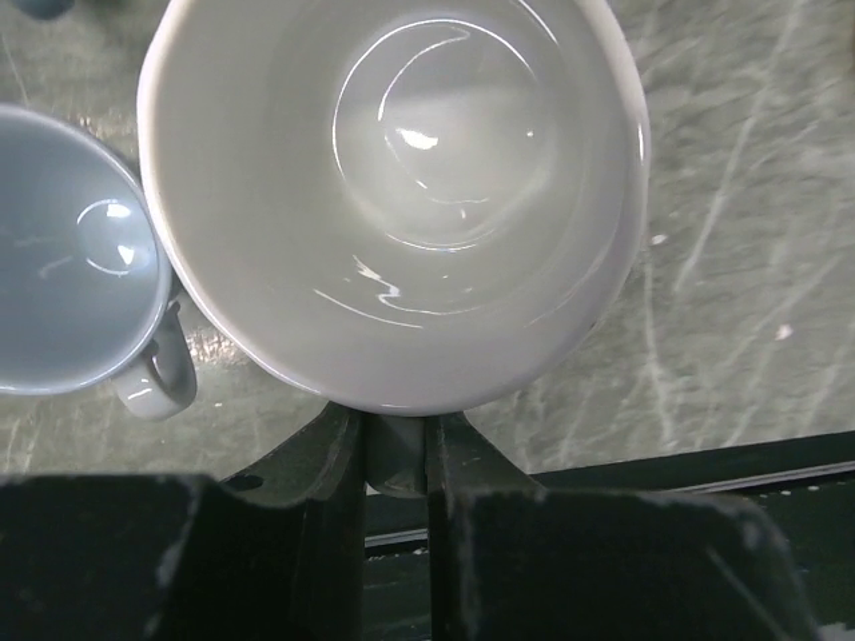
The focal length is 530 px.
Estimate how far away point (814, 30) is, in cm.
27.4
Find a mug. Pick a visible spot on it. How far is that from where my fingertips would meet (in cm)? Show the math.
Where the fingertips would meet: pixel (404, 386), depth ≈ 14.9 cm
Mug: pixel (388, 199), depth ≈ 15.1 cm
Forward = object depth − fingertip depth = 15.1 − 14.9 = 0.2 cm
Right of the fingertips ≈ -0.5 cm
Down from the fingertips ≈ -5.3 cm
Total distance = √(forward² + right² + down²) = √(0.2² + (-0.5)² + (-5.3)²) = 5.3 cm
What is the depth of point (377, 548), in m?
0.307
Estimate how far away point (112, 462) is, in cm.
26.7
